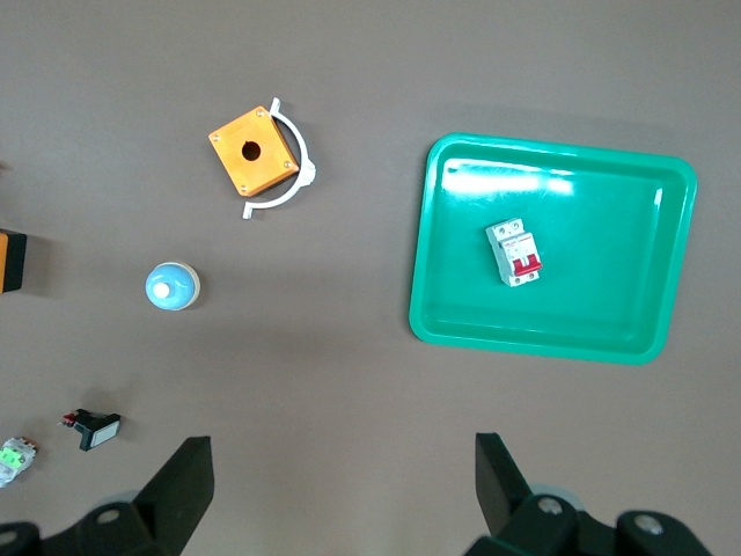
Tell me if the green tray would slide into a 20 centimetres opening without touching the sides.
Answer: no
How much distance separates the camera from the green tray?
Answer: approx. 56.9 centimetres
